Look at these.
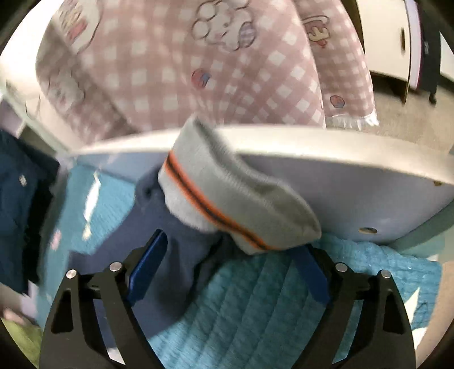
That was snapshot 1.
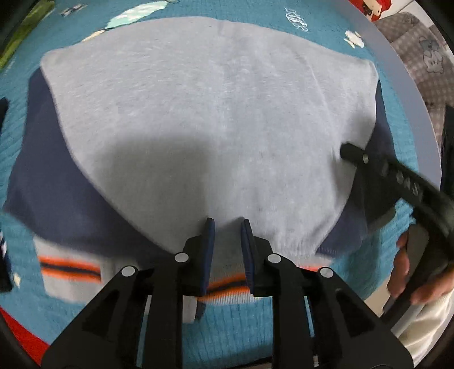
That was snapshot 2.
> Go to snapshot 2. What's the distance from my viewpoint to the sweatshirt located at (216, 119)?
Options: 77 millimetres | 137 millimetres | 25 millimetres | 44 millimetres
137 millimetres
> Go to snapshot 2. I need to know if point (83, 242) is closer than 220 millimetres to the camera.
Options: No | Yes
Yes
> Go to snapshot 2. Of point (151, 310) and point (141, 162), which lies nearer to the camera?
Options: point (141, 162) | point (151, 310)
point (151, 310)
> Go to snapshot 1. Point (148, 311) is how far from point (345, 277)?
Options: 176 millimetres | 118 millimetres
176 millimetres
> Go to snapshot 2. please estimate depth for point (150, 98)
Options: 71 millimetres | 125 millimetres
125 millimetres
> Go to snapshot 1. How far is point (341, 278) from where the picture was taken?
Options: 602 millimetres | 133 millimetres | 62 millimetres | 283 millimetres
62 millimetres
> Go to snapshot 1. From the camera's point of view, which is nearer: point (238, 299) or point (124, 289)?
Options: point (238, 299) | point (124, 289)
point (124, 289)
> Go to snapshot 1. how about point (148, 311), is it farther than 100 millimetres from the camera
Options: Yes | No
Yes
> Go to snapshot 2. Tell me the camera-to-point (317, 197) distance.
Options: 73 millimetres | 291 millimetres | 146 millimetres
146 millimetres
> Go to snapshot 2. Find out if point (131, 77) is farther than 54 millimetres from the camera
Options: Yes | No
Yes
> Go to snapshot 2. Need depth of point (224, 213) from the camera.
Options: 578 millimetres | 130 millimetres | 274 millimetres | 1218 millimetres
130 millimetres
